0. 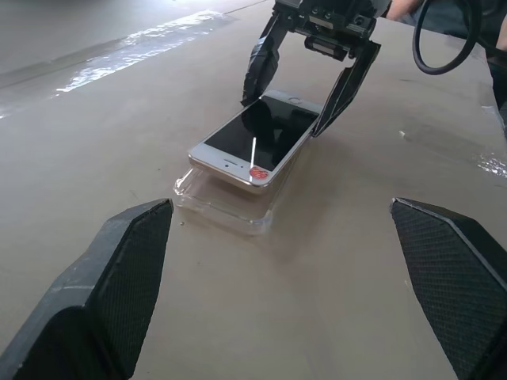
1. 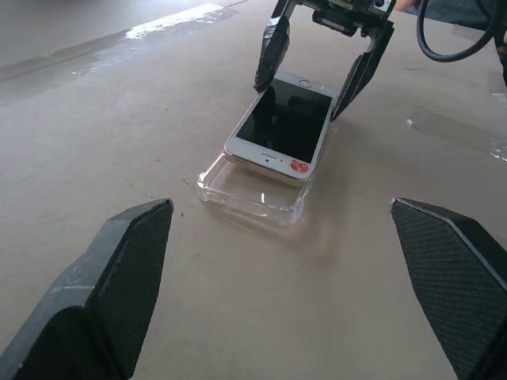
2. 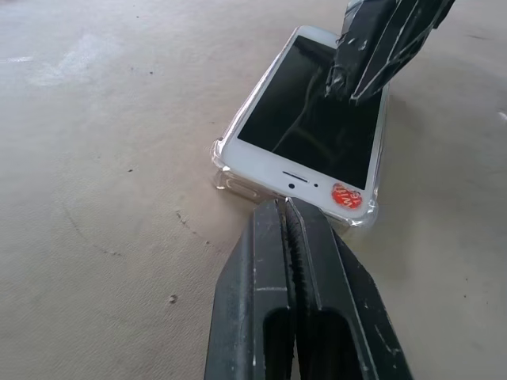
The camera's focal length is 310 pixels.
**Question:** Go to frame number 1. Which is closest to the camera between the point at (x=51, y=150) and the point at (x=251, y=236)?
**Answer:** The point at (x=251, y=236).

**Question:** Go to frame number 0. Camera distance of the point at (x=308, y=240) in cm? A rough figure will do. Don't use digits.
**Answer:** Seventeen centimetres.

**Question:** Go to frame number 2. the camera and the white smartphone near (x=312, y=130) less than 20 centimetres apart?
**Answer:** Yep.

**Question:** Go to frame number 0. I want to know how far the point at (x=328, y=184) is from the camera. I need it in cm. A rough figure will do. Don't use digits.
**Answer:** Twenty-one centimetres.

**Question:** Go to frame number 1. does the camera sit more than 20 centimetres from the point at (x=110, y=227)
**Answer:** Nope.

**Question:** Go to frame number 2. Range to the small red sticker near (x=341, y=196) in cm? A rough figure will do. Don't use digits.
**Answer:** Eleven centimetres.

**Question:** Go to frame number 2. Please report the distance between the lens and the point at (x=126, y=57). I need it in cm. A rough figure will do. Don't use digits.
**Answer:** Fifteen centimetres.

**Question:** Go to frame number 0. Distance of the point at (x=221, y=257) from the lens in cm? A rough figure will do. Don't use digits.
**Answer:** Sixteen centimetres.

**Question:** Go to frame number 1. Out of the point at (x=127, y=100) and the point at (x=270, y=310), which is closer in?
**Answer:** The point at (x=270, y=310).

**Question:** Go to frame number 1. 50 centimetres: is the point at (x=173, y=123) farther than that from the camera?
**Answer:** Nope.

